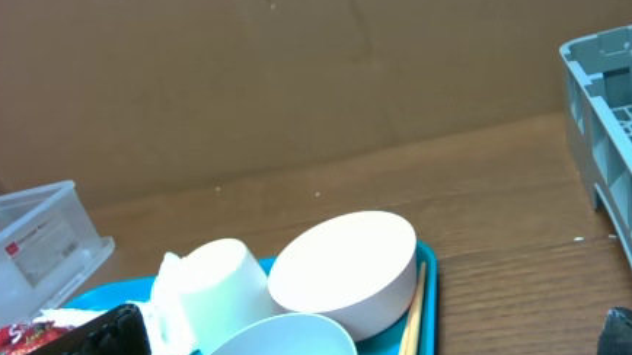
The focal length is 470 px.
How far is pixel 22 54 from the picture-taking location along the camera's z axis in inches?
29.85

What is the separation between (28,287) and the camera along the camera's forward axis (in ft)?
1.887

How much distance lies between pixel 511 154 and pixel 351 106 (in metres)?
0.224

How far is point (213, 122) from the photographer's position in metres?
0.716

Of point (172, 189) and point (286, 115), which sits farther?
point (172, 189)

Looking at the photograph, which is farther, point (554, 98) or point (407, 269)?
point (554, 98)

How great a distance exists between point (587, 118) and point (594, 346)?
0.181 metres

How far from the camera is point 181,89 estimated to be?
0.702 metres

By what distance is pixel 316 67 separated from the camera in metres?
0.621

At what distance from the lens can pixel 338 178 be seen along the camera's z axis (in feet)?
2.041

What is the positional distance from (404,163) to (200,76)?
12.36 inches

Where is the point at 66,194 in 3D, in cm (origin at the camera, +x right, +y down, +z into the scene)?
(-31.0, 2.0, 63.1)

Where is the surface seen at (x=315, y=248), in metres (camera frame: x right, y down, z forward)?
(0.001, 0.060, 0.407)

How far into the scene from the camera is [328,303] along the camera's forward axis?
32.5 centimetres

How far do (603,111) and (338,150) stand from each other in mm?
402

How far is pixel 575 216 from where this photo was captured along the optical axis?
0.379 m

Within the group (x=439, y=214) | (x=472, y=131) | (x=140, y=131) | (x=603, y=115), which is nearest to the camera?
(x=603, y=115)

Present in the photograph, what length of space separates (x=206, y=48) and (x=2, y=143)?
1.518 feet

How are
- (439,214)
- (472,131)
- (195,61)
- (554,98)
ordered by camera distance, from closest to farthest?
1. (439,214)
2. (554,98)
3. (472,131)
4. (195,61)

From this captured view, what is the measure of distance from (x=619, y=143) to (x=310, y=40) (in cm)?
41.7

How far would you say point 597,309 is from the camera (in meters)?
0.293

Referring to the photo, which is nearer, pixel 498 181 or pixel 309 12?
pixel 498 181

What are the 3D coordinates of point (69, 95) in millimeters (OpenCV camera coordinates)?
(-379, -129, 773)
